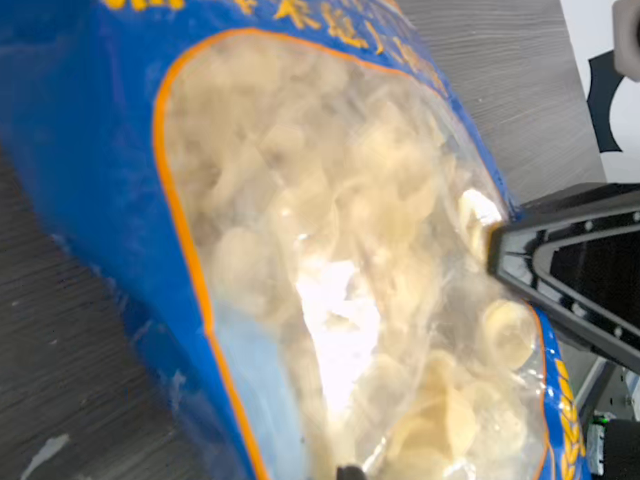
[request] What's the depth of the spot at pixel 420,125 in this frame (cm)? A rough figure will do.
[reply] 14 centimeters.
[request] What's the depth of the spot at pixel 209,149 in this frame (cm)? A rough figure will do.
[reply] 9 centimeters.
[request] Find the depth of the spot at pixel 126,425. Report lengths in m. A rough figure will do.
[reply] 0.15 meters.
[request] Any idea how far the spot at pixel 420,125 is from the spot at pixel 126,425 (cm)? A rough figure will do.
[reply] 13 centimeters.
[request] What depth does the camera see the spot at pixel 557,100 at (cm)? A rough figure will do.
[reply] 48 centimeters.
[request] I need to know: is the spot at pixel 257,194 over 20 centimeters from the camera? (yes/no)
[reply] No.
